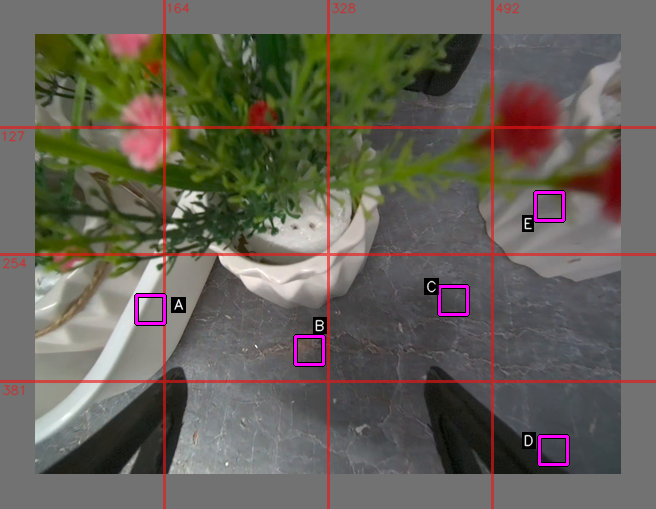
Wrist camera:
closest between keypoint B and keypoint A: Keypoint A.
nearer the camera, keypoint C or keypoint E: Keypoint E.
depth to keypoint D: 15 centimetres.
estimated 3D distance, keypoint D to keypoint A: 22 centimetres.
